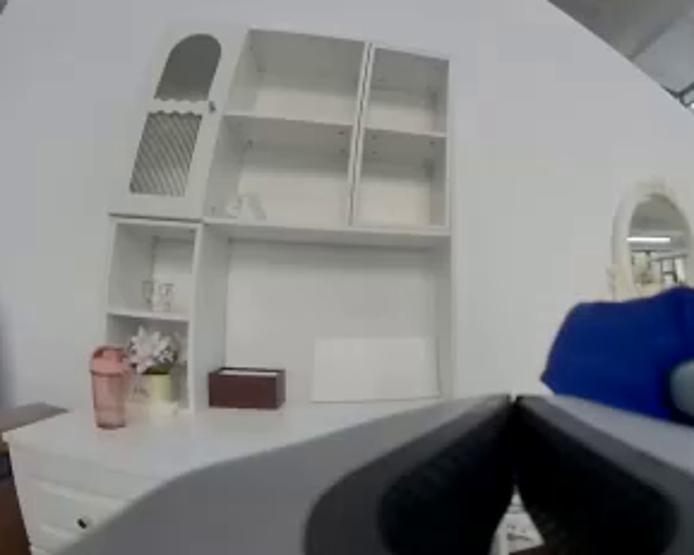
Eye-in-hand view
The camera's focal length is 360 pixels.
Measure the straight-line distance from pixel (625, 433) to pixel (491, 234).
A. 69.0 centimetres
B. 131.6 centimetres
C. 36.2 centimetres
B
Measure the straight-line distance from the cloth seen at (668, 332) to pixel (447, 63).
A. 81.2 centimetres
B. 202.8 centimetres
C. 51.4 centimetres
D. 128.3 centimetres
D
Measure the straight-line distance from pixel (356, 22) to pixel (373, 229).
A. 101.1 centimetres
B. 46.6 centimetres
A
Measure the straight-line distance from pixel (531, 109) to pixel (226, 436).
A. 77.4 centimetres
B. 160.6 centimetres
C. 333.4 centimetres
D. 692.2 centimetres
B
is the cloth seen at (668, 332) closer than 25 centimetres to the camera
A. Yes
B. No
A
Camera-wise, pixel (356, 22) or pixel (373, 229), which is closer?
A. pixel (373, 229)
B. pixel (356, 22)
A
What depth does the camera see pixel (447, 63) at?
A. 111.0 centimetres
B. 231.5 centimetres
A
